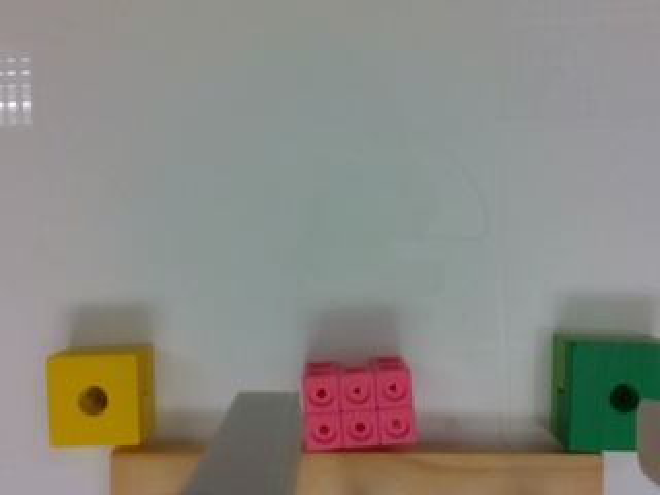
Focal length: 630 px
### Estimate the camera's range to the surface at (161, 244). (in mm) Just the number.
372

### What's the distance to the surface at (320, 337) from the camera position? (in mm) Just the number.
374

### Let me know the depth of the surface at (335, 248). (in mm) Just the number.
373

